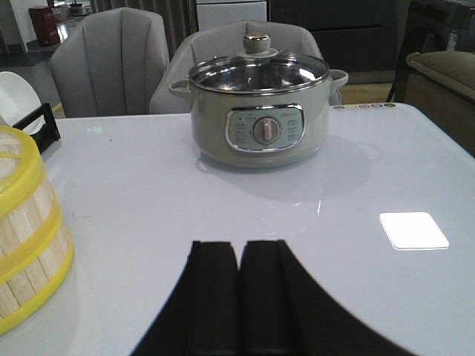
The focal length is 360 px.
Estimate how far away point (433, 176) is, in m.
0.574
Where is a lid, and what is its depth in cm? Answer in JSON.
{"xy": [218, 72], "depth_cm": 63.6}
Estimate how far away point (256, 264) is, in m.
0.103
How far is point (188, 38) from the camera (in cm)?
100.8
